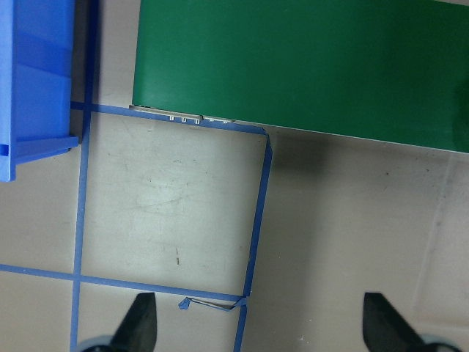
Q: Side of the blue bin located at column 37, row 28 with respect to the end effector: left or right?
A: left
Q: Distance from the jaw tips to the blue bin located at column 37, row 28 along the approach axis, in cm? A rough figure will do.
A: 20 centimetres
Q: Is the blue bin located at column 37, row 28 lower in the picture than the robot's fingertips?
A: no
